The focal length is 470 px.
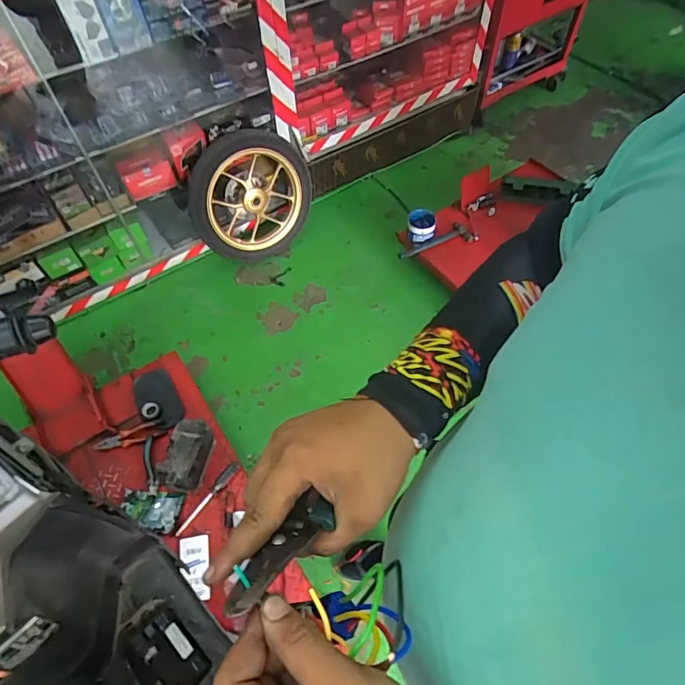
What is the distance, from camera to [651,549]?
0.576 feet

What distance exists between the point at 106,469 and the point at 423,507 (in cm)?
127.6

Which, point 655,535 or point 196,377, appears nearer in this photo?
point 655,535

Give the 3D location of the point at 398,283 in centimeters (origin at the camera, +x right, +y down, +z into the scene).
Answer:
(22.9, -23.9, 189.0)

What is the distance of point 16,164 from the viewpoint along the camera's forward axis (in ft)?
4.69

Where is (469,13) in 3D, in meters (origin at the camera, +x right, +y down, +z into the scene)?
(0.540, -1.395, 1.975)

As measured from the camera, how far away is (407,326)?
1.78 m

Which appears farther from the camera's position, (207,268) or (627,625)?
(207,268)

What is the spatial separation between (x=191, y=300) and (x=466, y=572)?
169.4 cm

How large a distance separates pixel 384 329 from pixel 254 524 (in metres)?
1.51

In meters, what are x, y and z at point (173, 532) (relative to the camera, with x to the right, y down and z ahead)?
(-0.438, 0.492, 1.210)

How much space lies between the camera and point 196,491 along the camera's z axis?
4.161ft

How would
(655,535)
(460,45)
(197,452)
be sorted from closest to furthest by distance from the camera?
(655,535), (197,452), (460,45)

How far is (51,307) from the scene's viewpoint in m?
1.73

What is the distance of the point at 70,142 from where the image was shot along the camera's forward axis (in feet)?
4.71

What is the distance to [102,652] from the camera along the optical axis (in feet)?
2.83

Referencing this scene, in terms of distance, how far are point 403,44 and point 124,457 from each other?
1.88 meters

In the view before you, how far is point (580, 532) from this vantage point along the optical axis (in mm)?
202

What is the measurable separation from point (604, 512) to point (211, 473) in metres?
1.23

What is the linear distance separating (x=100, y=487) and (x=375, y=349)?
984mm

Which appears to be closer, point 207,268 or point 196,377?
point 196,377

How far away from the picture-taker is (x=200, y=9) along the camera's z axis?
4.638 ft

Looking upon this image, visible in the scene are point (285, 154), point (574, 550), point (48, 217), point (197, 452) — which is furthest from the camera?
point (285, 154)
